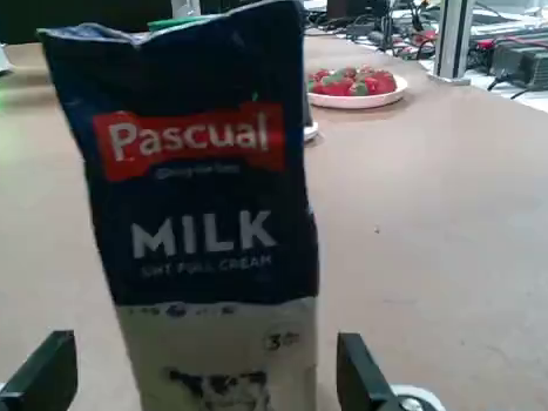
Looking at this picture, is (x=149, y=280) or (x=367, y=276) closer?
(x=149, y=280)

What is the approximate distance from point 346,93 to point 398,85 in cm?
9.3

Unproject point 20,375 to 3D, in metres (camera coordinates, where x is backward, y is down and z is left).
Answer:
(-0.110, 0.042, 0.063)

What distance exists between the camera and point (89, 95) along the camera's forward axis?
117 mm

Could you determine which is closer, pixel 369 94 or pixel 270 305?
pixel 270 305

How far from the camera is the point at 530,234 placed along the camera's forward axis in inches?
15.09

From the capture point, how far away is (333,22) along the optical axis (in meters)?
1.437

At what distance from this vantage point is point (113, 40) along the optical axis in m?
0.109

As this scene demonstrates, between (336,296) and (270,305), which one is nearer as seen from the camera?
(270,305)

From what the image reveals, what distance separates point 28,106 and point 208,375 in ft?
2.650

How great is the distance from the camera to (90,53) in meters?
0.110

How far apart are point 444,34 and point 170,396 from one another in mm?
782

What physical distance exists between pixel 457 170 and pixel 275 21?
0.425m

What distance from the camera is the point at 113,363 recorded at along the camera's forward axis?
0.268 m

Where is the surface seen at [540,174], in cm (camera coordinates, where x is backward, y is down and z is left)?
(-47.8, -3.2, -26.7)

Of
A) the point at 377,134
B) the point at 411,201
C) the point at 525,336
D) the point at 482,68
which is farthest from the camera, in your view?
the point at 482,68

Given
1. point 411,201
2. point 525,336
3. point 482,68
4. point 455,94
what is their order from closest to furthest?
1. point 525,336
2. point 411,201
3. point 455,94
4. point 482,68

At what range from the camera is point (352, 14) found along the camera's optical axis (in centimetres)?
139.2

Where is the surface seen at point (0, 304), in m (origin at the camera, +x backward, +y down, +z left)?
(-0.314, 0.072, 0.196)

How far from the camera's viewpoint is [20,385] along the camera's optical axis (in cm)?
10.5

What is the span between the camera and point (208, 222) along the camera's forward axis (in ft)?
0.457

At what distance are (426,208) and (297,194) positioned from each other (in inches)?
12.33

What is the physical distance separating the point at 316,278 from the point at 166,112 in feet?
0.239
